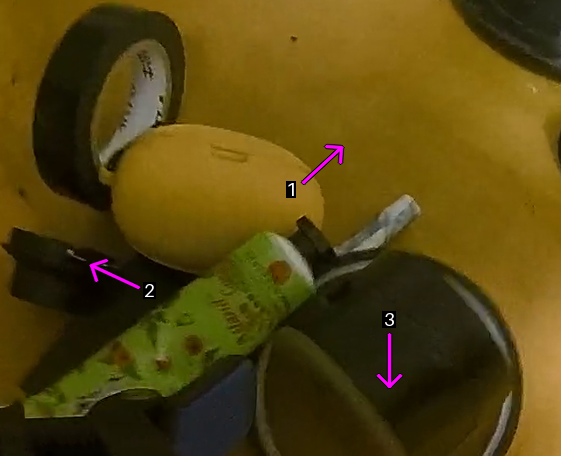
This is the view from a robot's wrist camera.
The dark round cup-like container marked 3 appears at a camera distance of 156 mm.
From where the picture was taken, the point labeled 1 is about 261 mm away.
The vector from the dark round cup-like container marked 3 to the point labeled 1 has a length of 128 mm.
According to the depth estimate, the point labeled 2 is 210 mm from the camera.
